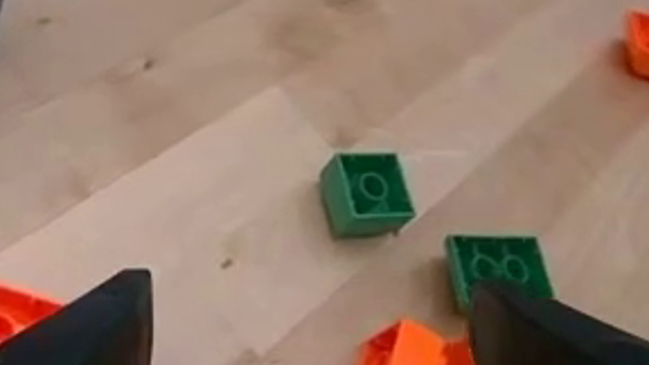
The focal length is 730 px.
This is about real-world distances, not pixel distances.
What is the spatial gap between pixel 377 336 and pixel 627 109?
0.251m

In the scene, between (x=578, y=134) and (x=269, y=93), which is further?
(x=578, y=134)

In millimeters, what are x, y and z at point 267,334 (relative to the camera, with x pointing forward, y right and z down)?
(299, -24, 62)

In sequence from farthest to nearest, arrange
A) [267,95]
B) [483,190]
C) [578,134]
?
1. [578,134]
2. [483,190]
3. [267,95]

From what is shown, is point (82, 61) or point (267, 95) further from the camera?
point (267, 95)

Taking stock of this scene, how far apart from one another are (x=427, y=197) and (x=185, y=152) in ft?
0.400

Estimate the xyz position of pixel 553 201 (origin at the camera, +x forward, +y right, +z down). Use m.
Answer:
(0.400, 0.119, 0.010)

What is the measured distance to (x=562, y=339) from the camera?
8.4 centimetres

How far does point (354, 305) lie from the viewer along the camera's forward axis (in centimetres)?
32.2

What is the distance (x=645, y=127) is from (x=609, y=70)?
0.041m

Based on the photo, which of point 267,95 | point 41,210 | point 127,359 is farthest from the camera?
point 267,95

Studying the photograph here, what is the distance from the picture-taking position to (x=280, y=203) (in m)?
0.330

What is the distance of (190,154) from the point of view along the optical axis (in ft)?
1.059

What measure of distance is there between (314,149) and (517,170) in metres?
0.117

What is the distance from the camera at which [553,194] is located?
40.3 centimetres

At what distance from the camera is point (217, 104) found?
1.121ft

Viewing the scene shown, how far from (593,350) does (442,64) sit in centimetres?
34.8

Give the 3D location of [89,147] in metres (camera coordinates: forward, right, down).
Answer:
(0.304, -0.101, -0.015)

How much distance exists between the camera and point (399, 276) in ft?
1.112

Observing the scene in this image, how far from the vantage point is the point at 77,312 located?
0.087 meters

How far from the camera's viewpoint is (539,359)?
8.7 centimetres

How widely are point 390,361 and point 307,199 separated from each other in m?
0.089

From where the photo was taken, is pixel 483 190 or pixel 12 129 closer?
pixel 12 129
